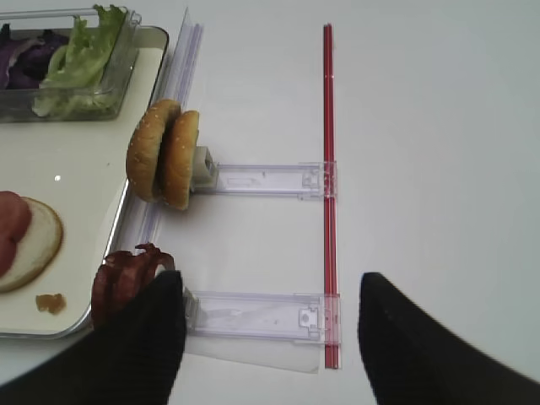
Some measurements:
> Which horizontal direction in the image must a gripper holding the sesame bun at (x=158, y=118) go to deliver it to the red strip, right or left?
right
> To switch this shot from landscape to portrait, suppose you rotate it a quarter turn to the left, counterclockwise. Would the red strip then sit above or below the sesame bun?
above
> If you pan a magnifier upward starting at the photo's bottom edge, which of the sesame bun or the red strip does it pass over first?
the red strip
